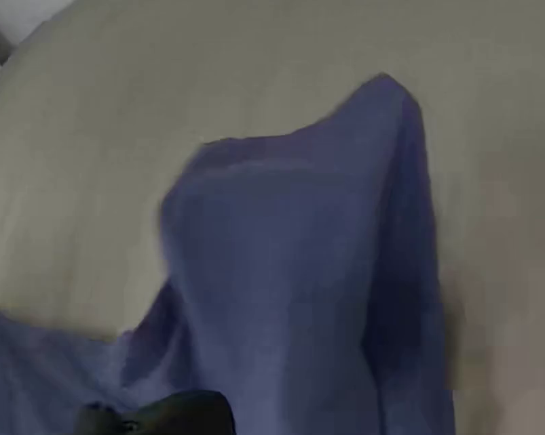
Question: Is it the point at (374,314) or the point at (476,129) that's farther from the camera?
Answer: The point at (374,314).

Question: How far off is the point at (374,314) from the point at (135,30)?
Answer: ~42.6cm.

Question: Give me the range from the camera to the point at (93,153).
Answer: ~32.0cm.

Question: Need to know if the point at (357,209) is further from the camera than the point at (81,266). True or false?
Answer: False.

